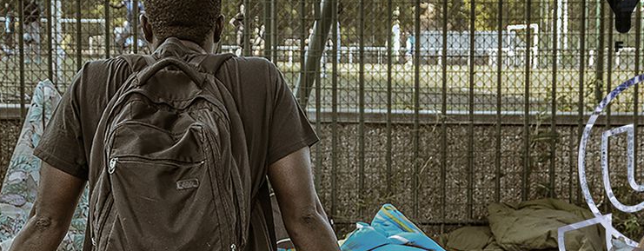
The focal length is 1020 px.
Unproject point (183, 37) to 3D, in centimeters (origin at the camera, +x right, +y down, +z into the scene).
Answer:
(-32, -20, 237)

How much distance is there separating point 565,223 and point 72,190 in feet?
13.6

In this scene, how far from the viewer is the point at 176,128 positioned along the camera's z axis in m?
2.13

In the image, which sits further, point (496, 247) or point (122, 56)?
point (496, 247)

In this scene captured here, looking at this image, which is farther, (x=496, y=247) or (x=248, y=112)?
(x=496, y=247)

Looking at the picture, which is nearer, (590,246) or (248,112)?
(248,112)

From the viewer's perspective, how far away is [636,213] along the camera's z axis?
21.2 feet

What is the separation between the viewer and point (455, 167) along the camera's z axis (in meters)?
6.47

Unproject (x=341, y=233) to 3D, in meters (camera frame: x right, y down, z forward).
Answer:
(0.13, 0.69, 6.49)

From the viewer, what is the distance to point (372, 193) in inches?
255

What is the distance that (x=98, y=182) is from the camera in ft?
7.12

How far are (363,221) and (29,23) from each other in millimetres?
2432

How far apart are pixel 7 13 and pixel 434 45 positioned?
2.68 m

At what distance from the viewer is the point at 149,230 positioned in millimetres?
2040

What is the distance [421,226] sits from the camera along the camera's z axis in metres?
6.46

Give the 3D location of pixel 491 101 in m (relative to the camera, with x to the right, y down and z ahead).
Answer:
(1.08, -0.15, 6.47)

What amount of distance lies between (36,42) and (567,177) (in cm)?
346

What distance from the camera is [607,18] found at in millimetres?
6452

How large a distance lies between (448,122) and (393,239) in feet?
4.13

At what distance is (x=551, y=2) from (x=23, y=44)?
331cm

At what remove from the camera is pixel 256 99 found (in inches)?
91.6
